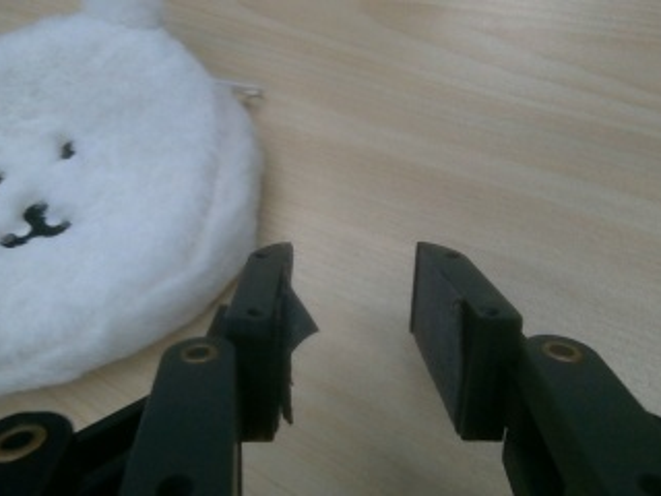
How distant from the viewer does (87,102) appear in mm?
151

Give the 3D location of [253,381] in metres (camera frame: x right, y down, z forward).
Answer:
(-0.013, 0.022, 0.073)

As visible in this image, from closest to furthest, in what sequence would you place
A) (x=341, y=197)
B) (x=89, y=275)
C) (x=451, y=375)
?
1. (x=451, y=375)
2. (x=89, y=275)
3. (x=341, y=197)

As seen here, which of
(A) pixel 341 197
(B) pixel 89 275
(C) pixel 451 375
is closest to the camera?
(C) pixel 451 375

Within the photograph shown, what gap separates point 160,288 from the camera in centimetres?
12.7

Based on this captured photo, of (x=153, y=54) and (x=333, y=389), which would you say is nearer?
(x=333, y=389)

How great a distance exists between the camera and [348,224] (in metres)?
0.144

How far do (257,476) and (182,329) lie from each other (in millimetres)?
48

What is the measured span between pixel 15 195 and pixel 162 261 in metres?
0.064

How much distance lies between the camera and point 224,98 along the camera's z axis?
0.487ft

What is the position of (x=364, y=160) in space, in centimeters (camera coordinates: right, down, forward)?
(1.1, -3.0, 15.2)

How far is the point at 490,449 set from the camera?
0.116 m

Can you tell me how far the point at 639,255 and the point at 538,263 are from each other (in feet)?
0.087

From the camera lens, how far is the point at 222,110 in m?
0.144

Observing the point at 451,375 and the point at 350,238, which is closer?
the point at 451,375

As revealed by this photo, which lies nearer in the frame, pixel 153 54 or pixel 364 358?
pixel 364 358

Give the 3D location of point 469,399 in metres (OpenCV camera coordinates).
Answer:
(0.023, 0.025, 0.075)

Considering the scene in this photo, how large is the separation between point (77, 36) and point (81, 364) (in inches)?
4.51

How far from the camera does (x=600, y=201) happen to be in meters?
0.134

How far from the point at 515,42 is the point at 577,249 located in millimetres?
78

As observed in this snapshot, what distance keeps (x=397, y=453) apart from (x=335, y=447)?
0.016 m

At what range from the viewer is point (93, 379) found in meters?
0.138

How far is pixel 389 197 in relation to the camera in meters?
0.145
